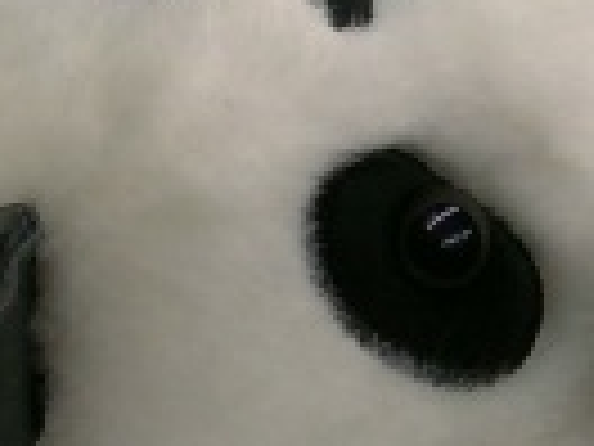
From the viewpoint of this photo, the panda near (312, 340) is 10.8 cm away.
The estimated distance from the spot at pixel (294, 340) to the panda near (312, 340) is 0.2 cm.
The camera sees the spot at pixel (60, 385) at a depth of 11.1 cm.
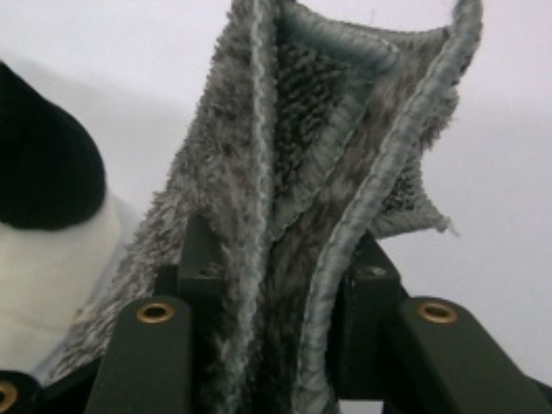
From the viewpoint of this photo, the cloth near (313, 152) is 9.1 cm away.
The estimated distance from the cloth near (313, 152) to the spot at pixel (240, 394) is 4.7 cm.
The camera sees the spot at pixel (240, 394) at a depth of 7.3 cm.
